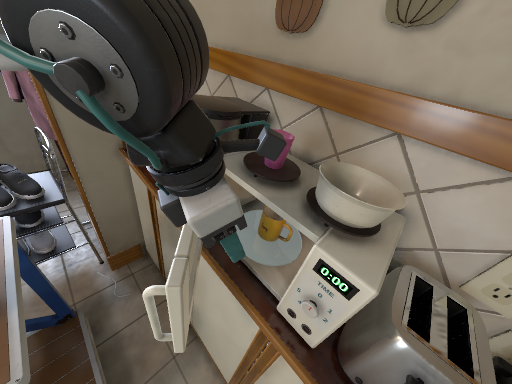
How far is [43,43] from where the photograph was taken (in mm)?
84

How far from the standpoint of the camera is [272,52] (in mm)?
585

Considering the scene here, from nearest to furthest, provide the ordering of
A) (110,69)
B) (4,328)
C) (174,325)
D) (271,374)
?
(110,69) < (174,325) < (4,328) < (271,374)

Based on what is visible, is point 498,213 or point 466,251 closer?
point 498,213

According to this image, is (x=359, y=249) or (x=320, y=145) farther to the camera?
(x=320, y=145)

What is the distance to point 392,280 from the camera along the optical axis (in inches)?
15.45

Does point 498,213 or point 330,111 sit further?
point 330,111

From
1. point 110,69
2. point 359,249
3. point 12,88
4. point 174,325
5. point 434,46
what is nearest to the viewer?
point 110,69

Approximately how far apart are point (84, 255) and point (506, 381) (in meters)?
2.04

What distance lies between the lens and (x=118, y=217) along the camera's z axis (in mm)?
1128

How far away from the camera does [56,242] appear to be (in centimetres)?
111.8

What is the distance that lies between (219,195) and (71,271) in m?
1.71

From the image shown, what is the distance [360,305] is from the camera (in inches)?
11.31

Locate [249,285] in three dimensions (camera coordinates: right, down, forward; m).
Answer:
(-0.018, 0.255, 0.502)

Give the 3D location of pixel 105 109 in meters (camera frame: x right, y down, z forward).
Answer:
(-0.078, -0.043, 0.095)

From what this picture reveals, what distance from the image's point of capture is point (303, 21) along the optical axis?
0.49 metres

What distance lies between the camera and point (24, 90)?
1019mm

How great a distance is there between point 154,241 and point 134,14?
1.23 m

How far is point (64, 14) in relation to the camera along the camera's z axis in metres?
0.07

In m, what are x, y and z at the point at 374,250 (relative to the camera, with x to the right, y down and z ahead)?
(0.214, 0.106, 0.333)

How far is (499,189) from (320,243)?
0.36 m

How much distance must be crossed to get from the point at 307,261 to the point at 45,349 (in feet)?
4.25

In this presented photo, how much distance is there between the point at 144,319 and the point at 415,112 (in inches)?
61.37
